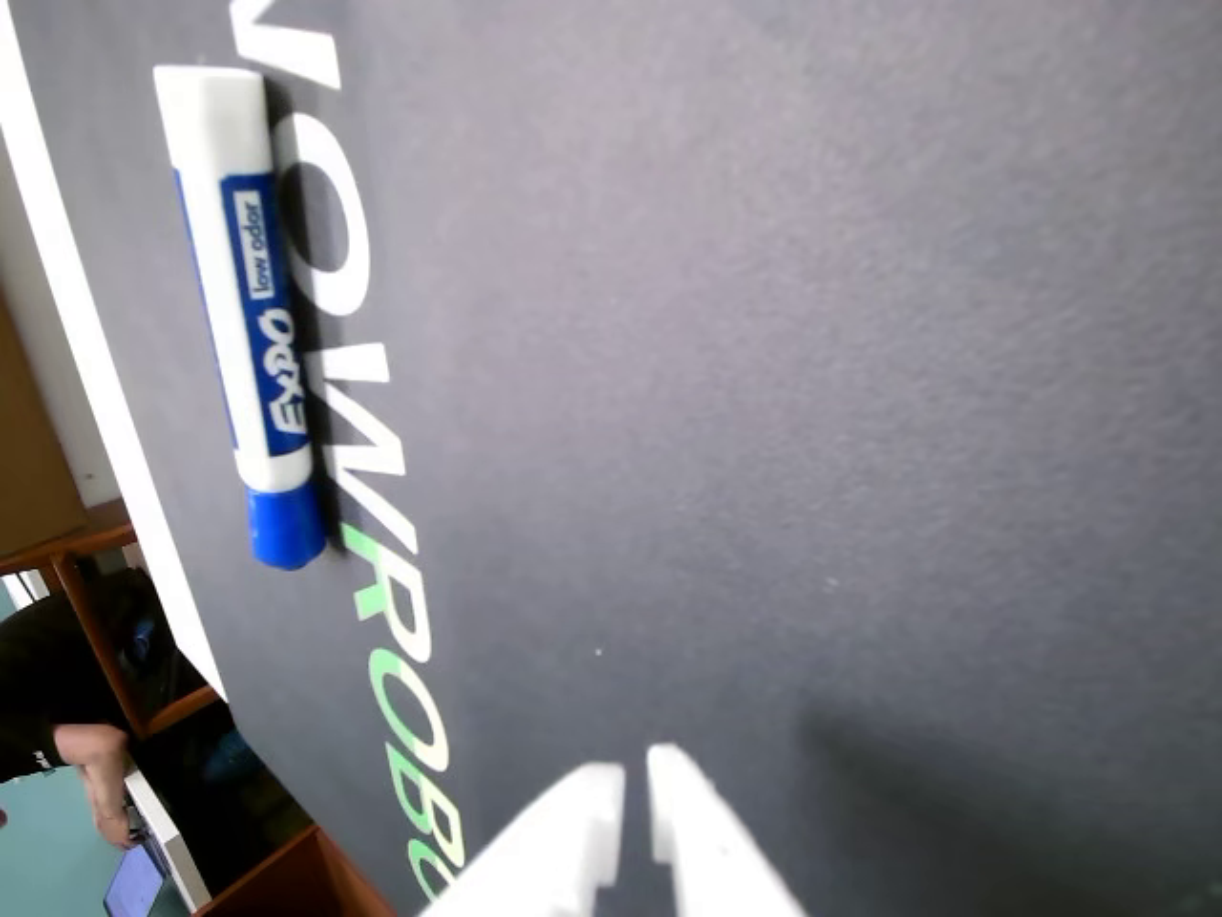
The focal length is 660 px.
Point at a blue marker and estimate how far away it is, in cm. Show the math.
Position in the image: (249, 316)
Edges: (208, 68), (279, 567)
Size in the image = sqrt((279 - 208)^2 + (567 - 68)^2) = 504 px
Real size: about 11.5 cm
Distance from the camera = focal length * real size / size in the image = 660 * 11.5 / 504 = 15.1 cm
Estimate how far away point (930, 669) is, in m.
0.08
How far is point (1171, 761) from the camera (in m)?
0.07
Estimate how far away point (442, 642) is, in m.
0.16
